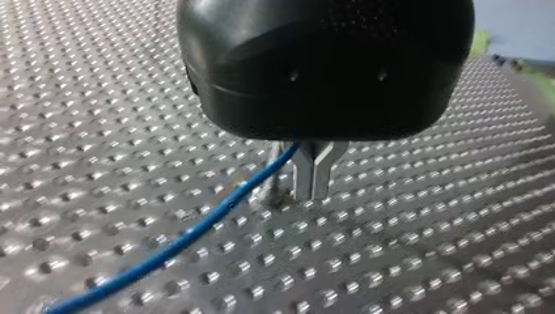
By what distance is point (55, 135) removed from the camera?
23.4 centimetres

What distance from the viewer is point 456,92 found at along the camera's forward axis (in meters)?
0.459

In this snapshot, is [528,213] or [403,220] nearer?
[403,220]

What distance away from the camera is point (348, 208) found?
23.1 cm

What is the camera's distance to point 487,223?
0.248 metres

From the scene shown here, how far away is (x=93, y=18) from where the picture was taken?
41.8 centimetres

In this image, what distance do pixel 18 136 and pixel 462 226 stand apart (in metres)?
0.263

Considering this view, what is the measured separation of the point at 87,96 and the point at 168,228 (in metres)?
0.146

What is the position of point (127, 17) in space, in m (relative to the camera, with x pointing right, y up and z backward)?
(-0.171, 0.168, -0.443)

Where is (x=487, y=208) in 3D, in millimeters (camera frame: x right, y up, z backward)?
(135, -26, -262)

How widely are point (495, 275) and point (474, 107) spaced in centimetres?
26.8

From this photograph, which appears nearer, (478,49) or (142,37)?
(142,37)

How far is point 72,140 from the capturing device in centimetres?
23.3

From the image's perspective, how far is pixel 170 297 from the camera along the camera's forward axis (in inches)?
6.24

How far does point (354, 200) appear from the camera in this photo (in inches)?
9.41

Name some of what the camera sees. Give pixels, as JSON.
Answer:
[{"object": "blue cable", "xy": [196, 229]}]

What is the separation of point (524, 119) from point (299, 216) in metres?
0.338

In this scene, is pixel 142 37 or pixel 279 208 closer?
pixel 279 208
